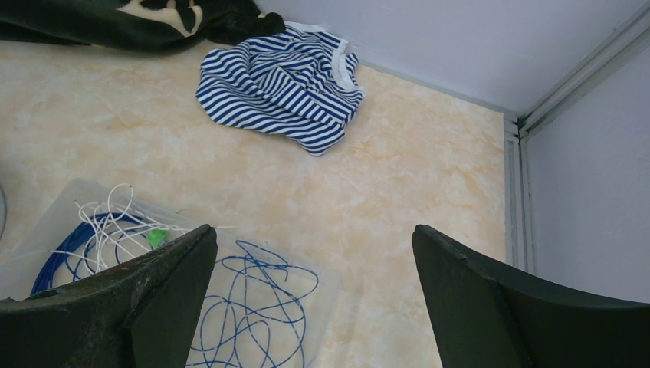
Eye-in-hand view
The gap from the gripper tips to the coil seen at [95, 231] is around 0.318 m.
